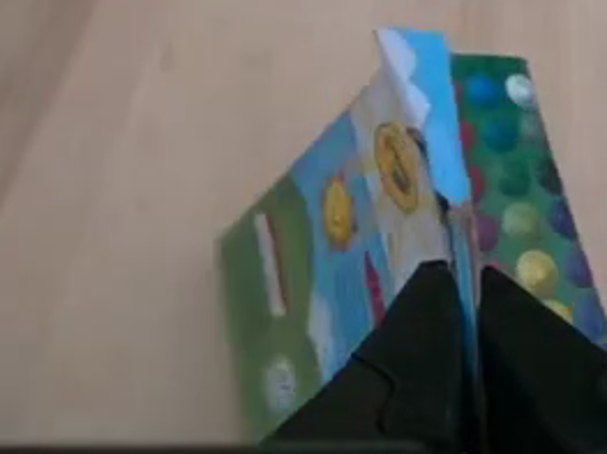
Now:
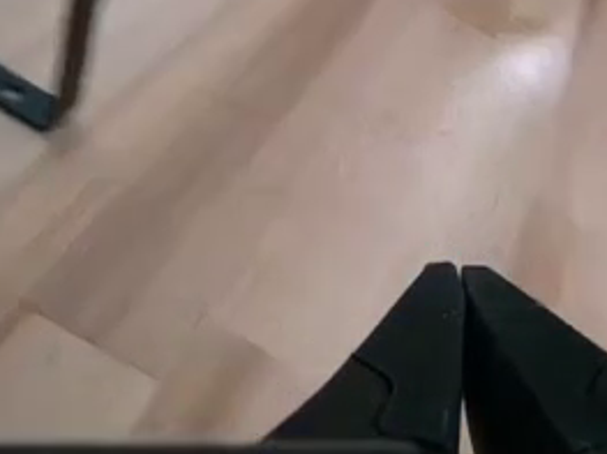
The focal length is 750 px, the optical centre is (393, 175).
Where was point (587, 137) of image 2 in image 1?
out of view
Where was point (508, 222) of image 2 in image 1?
hidden
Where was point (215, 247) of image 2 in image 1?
out of view
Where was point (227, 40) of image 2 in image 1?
out of view
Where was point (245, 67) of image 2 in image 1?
out of view
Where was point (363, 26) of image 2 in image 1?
out of view
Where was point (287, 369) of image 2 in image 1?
out of view
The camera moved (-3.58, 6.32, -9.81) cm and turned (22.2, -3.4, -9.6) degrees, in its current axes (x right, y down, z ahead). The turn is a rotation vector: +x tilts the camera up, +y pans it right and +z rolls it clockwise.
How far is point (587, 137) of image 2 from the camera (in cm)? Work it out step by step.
Match in image 1: out of view, so can't triangulate
Depth by eye ~ 39.0 cm
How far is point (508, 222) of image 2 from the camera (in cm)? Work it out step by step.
Match in image 1: hidden, so can't triangulate
Depth by eye ~ 31.9 cm
